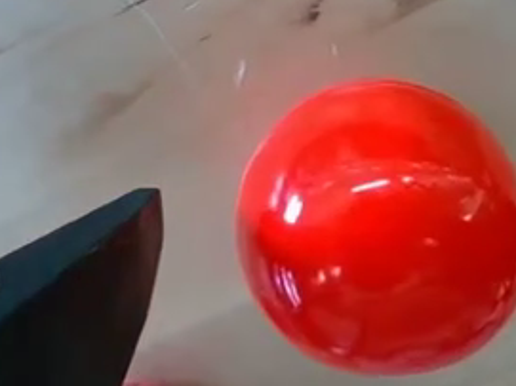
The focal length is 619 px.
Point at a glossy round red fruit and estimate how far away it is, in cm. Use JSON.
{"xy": [385, 223], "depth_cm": 10.0}
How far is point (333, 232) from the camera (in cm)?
10.1
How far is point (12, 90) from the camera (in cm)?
12.7
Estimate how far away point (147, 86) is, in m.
0.13
